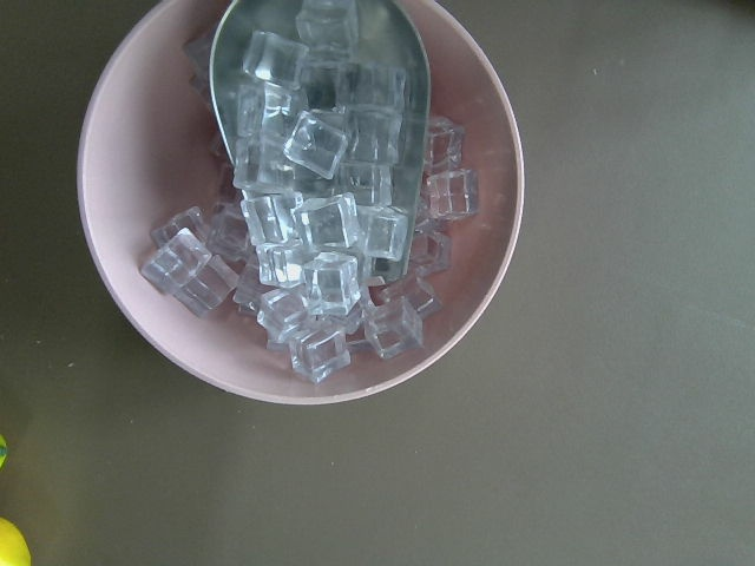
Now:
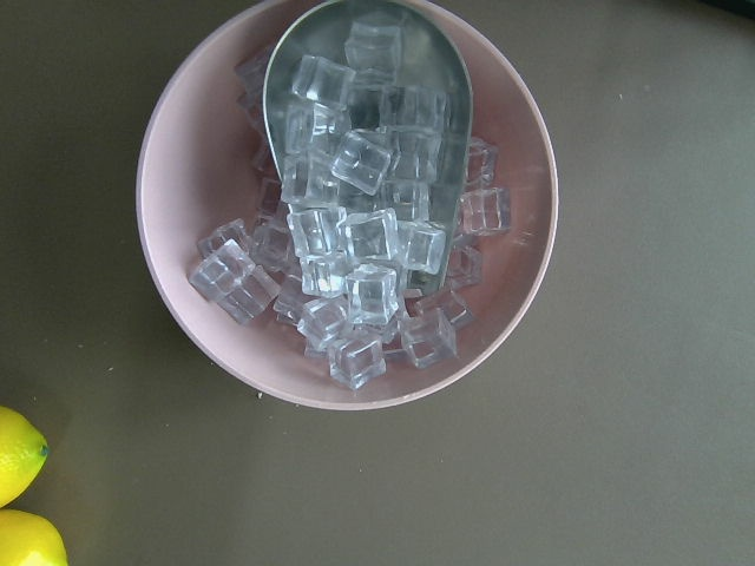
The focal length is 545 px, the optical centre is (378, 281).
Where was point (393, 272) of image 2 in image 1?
[353, 260]
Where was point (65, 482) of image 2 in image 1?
[27, 482]
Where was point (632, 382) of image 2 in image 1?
[609, 368]
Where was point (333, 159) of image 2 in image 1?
[285, 142]
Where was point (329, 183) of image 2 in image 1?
[285, 167]
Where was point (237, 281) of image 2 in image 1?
[191, 272]
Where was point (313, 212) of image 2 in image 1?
[266, 198]
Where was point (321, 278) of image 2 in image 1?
[277, 268]
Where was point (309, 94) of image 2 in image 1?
[259, 73]
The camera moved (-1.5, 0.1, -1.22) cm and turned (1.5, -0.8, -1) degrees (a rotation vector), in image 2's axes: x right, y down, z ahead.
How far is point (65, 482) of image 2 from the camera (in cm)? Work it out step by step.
In image 1: (27, 482)
Lens distortion: small
Corrected for the turn = (27, 482) rotated by (-1.5, 0.8, 1) degrees = (31, 490)
Disparity in x = 31 - 65 = -34 px
Pixels from centre = 31 - 378 = -347 px
Depth = (focal length · move right - pixels from centre · move ahead) / disparity = (545 · (-1.5) - (-347) · (-1.22)) / (-34) = (-817.5 - 423.34) / (-34) = -1240.84 / (-34) = 36.5 cm
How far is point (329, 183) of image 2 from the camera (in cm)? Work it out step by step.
In image 1: (285, 167)
Lens distortion: small
Corrected for the turn = (285, 167) rotated by (-1.5, 0.8, 1) degrees = (295, 181)
Disparity in x = 295 - 329 = -34 px
Pixels from centre = 295 - 378 = -83 px
Depth = (focal length · move right - pixels from centre · move ahead) / disparity = (545 · (-1.5) - (-83) · (-1.22)) / (-34) = (-817.5 - 101.26) / (-34) = -918.76 / (-34) = 27.0 cm
